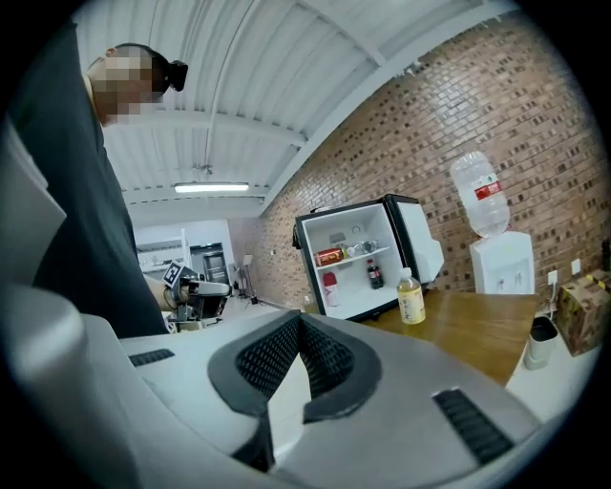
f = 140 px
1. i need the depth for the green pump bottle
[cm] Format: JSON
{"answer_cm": null}
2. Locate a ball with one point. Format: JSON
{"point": null}
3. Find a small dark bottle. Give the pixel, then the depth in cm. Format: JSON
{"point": [373, 273], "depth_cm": 72.9}
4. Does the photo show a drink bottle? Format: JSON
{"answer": true}
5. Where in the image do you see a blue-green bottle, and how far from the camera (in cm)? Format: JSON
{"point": null, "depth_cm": null}
